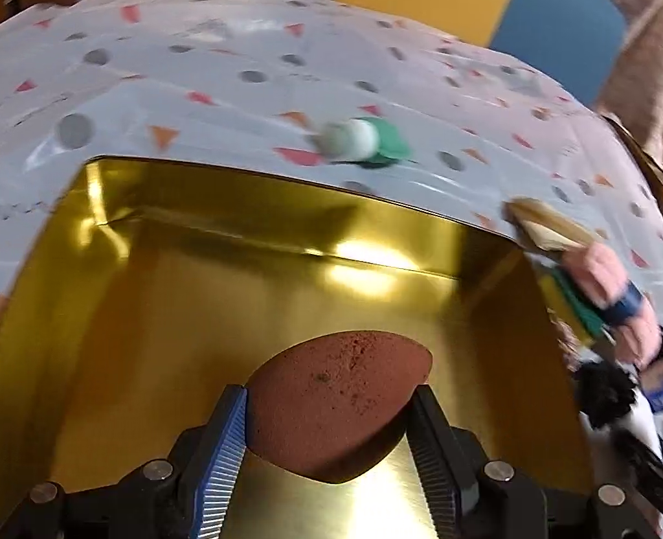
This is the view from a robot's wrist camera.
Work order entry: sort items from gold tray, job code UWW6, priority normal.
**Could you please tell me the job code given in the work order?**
UWW6

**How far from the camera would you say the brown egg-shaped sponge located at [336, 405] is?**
Estimated at 4.3 inches.

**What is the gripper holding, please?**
A reddish-brown, pointed oval object

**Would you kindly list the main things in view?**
A gripper with a reddish-brown oval object, a shiny gold tray, a patterned tablecloth, a white and green item, and a pink bundle with a dark blue band among other items on the right.

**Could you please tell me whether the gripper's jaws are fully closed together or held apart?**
Held apart

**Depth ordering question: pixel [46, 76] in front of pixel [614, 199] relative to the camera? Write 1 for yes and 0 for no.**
1

